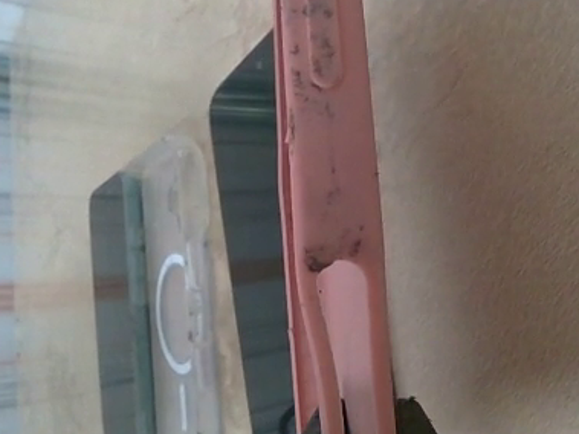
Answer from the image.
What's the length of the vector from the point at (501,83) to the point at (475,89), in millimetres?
roughly 7 mm
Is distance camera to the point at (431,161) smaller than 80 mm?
no
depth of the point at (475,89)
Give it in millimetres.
roughly 136 mm
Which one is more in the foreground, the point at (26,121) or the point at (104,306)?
the point at (104,306)
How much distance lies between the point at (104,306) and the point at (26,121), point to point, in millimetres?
roughly 328 mm
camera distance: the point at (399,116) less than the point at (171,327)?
yes
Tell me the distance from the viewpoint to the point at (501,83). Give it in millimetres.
roughly 130 mm
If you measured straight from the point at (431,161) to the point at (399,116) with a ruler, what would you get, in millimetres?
roughly 18 mm
